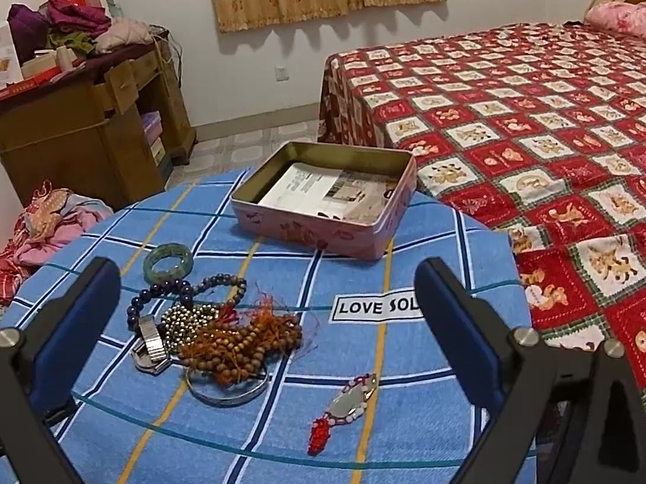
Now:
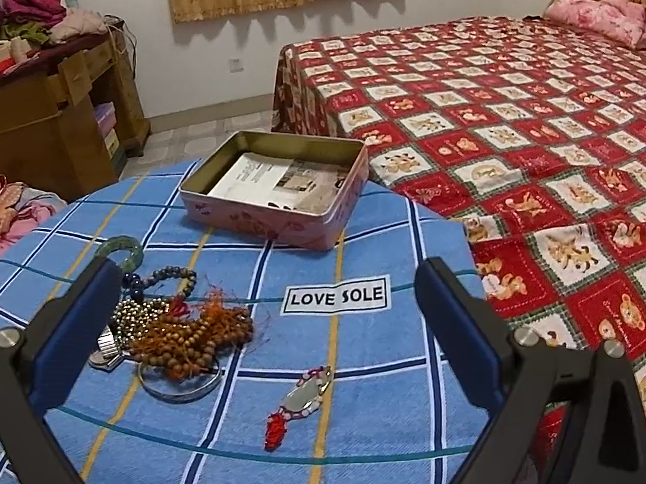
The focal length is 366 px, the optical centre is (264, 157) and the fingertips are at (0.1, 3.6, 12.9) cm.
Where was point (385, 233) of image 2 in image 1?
[433, 243]
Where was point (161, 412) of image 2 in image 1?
[207, 415]
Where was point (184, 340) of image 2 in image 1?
[234, 346]
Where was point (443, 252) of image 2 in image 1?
[488, 262]
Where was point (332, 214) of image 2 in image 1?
[381, 224]
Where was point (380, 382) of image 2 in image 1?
[424, 390]
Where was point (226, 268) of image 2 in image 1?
[276, 276]
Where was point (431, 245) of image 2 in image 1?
[477, 255]
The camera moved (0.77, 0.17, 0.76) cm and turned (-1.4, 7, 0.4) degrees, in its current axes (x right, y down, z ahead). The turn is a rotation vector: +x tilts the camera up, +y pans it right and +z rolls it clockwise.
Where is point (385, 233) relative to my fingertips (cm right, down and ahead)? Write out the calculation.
Same point in image 1: (433, 243)
Lens distortion: too large to triangulate
Depth ≈ 34.9 cm
Right of the camera ≈ 12.3 cm
Down from the camera ≈ 7.7 cm
From the fingertips = (right, down, depth) − fingertips = (12.3, 7.7, 34.9) − (0.1, 3.6, 12.9) = (12.2, 4.1, 22.0) cm
Between the fingers? no
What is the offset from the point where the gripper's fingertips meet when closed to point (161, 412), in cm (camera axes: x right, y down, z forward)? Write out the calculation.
Same point in image 1: (207, 415)
Lens distortion: too large to triangulate
Depth ≈ 22.5 cm
Right of the camera ≈ -8.0 cm
Down from the camera ≈ 19.9 cm
From the fingertips = (right, down, depth) − fingertips = (-8.0, 19.9, 22.5) − (0.1, 3.6, 12.9) = (-8.1, 16.3, 9.6) cm
Between the fingers? no
